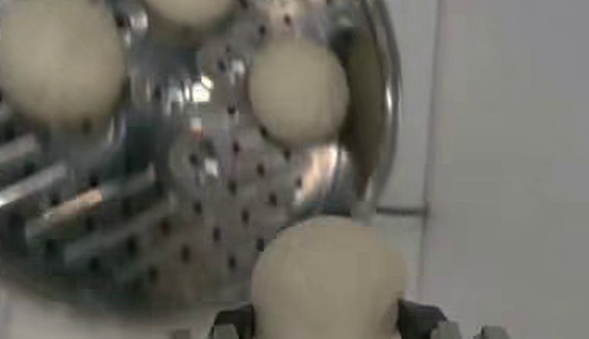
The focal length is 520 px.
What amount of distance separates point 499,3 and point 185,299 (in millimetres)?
482

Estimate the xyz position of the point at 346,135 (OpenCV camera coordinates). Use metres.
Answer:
(0.037, -0.024, 0.372)

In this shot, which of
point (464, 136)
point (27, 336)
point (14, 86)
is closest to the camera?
point (27, 336)

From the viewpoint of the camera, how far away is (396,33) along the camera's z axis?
0.632 meters

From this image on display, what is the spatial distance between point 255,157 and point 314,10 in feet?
0.376

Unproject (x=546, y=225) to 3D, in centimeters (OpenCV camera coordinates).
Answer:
(23.3, 5.2, 46.7)

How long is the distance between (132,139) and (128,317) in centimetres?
12.3

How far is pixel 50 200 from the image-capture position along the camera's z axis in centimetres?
31.2

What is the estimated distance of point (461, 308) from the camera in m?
0.531

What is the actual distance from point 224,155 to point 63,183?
0.105 meters

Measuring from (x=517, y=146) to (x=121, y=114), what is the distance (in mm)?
387

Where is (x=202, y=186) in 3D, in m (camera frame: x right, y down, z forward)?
(-0.063, 0.012, 0.354)

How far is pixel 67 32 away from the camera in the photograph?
11.47 inches

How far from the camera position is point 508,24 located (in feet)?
1.875

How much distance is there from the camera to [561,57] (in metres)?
0.499

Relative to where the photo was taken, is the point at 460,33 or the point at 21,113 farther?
the point at 460,33

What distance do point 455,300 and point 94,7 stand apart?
43.8 centimetres

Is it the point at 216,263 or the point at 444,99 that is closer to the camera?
the point at 216,263

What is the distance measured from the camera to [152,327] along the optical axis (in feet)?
0.887

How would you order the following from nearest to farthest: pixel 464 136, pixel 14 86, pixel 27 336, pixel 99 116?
pixel 27 336, pixel 14 86, pixel 99 116, pixel 464 136

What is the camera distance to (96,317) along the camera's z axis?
25.8 centimetres

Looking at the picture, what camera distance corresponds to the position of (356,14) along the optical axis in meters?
0.350

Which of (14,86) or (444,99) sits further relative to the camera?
(444,99)
